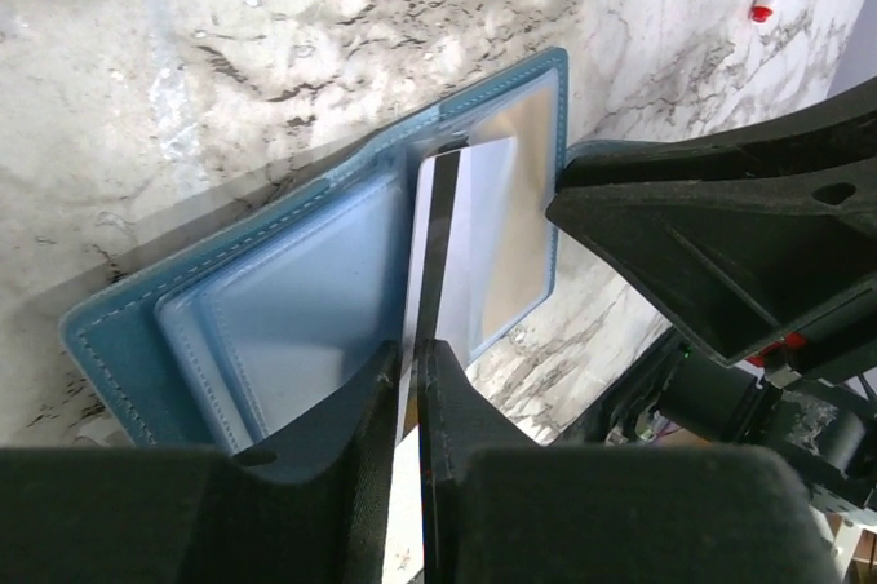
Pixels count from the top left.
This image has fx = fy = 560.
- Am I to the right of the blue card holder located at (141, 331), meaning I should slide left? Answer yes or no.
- yes
